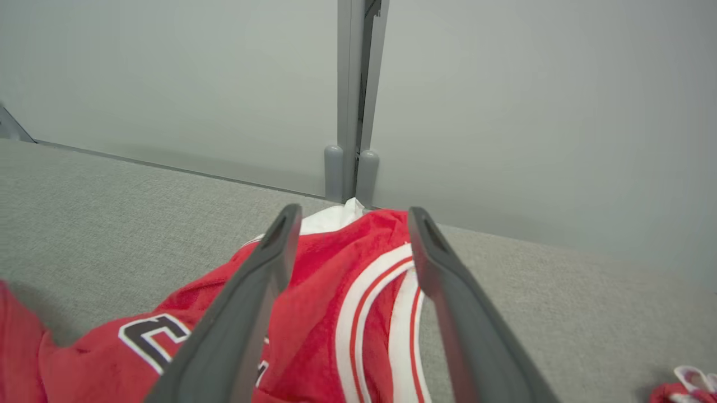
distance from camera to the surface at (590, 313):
9.4 inches
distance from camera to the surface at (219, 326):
2.4 inches
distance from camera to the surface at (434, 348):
7.9 inches
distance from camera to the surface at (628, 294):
10.1 inches
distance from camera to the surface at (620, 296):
10.0 inches
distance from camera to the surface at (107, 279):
8.1 inches
